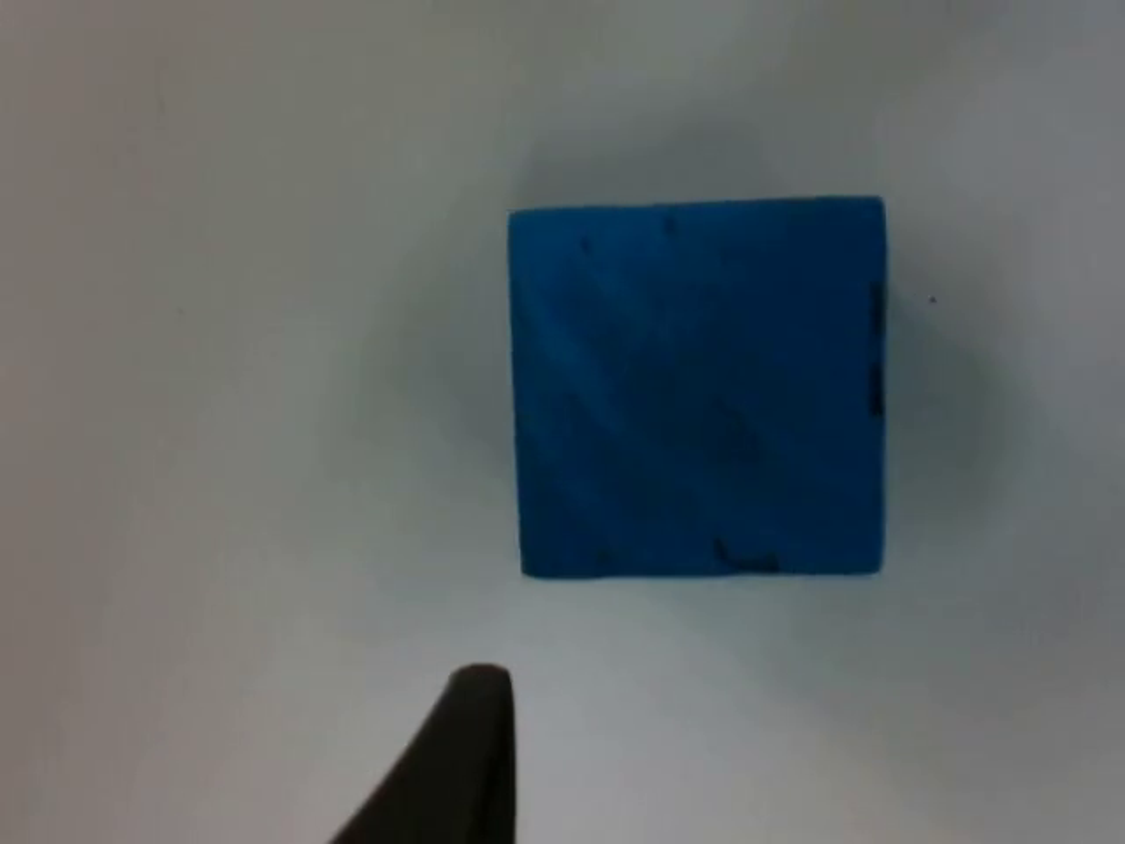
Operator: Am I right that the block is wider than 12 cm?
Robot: No.
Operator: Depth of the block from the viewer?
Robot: 14.5 cm.
